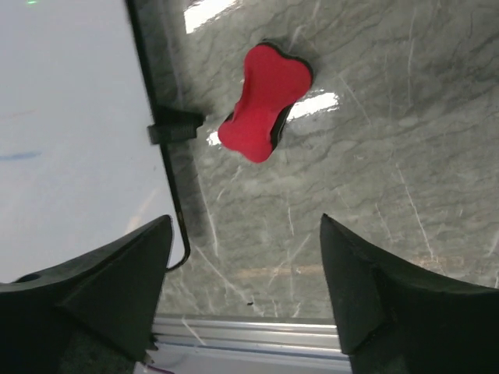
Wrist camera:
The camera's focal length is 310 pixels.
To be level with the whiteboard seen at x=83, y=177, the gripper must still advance 0.058m.
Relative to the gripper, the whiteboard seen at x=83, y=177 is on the left.
